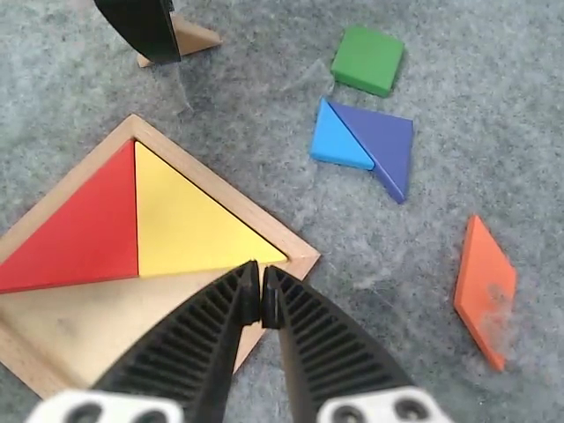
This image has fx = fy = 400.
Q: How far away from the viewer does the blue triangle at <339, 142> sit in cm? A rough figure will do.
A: About 21 centimetres from the camera.
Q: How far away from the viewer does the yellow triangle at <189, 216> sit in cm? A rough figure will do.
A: About 20 centimetres from the camera.
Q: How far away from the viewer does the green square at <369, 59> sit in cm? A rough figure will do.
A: About 23 centimetres from the camera.
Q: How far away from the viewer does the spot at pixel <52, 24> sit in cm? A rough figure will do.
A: About 23 centimetres from the camera.
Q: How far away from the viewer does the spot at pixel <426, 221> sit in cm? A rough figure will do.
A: About 21 centimetres from the camera.
